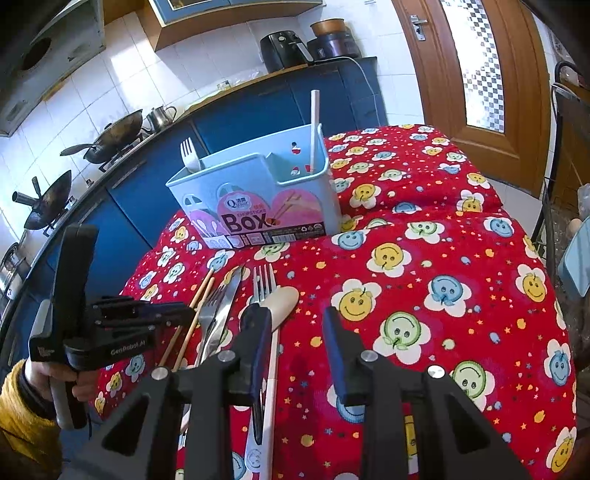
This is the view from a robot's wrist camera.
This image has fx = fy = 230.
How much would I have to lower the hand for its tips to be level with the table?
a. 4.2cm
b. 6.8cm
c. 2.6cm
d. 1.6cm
a
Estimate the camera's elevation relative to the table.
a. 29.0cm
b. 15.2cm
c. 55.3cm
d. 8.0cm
b
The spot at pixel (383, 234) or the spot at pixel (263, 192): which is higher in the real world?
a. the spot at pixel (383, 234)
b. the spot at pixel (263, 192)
b
